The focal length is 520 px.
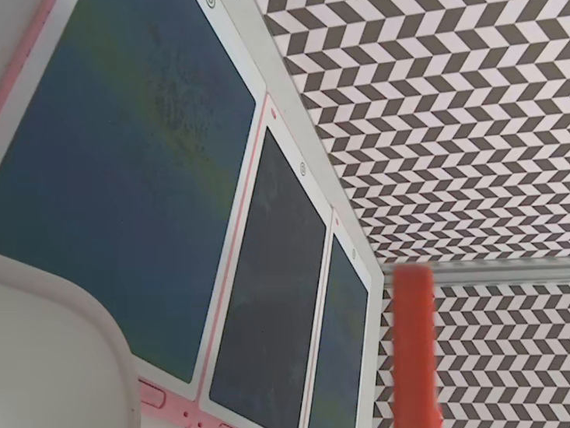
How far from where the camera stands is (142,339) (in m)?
0.355

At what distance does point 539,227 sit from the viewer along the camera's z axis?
72.7 cm

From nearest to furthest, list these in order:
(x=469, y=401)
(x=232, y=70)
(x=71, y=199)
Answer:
1. (x=71, y=199)
2. (x=232, y=70)
3. (x=469, y=401)

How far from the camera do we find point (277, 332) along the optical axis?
1.746 feet

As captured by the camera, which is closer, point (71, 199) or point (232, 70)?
point (71, 199)

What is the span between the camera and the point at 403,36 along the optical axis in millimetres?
489

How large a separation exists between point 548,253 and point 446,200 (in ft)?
0.747

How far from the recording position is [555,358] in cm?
78.3

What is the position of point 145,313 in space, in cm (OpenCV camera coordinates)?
(-8.8, 6.2, 35.9)

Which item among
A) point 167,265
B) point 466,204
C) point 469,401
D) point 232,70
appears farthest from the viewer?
point 469,401

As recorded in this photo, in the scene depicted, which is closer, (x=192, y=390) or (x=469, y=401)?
(x=192, y=390)

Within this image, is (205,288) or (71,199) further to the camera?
(205,288)

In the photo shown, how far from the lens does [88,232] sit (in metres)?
0.319

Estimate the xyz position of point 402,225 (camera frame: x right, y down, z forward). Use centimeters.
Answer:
(18.3, 1.7, 77.3)

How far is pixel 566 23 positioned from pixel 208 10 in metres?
0.315

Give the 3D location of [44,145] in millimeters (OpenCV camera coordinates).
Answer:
(-121, -33, 292)

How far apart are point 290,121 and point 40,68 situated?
0.302 metres

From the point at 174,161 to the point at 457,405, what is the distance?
0.650 metres

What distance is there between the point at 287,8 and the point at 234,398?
327 mm

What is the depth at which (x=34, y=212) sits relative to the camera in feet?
0.938

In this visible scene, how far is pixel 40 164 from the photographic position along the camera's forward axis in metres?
0.289

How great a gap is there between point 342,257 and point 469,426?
35.5cm

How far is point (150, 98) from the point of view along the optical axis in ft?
1.234
